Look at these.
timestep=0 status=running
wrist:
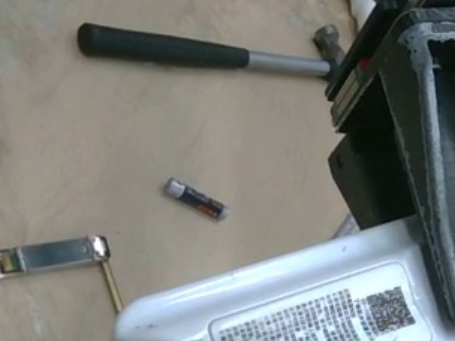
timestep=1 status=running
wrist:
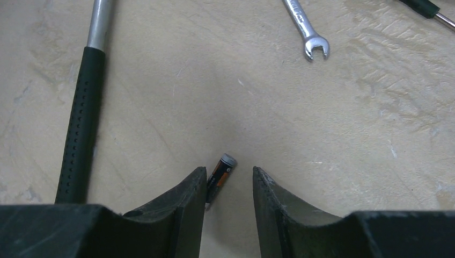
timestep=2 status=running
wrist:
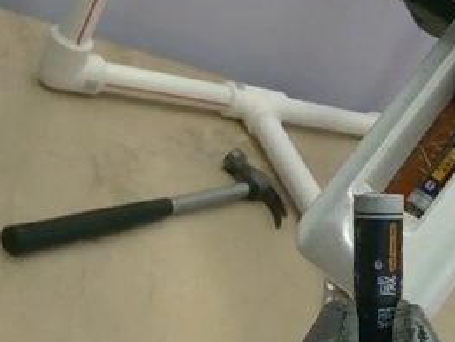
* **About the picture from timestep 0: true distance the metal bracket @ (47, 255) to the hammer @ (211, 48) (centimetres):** 20.2
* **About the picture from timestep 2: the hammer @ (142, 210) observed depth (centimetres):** 55.9
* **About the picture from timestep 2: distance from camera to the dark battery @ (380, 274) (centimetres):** 13.6
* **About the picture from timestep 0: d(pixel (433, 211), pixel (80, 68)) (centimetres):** 28.7
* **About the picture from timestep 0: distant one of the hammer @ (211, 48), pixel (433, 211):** hammer @ (211, 48)
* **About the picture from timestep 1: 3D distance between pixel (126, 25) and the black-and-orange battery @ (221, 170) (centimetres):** 13.5
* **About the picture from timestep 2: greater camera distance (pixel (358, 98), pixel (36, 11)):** pixel (358, 98)
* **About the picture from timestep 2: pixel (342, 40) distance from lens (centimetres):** 84.3
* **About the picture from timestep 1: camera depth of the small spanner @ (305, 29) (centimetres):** 15.0
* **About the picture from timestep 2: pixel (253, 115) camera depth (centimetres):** 72.8
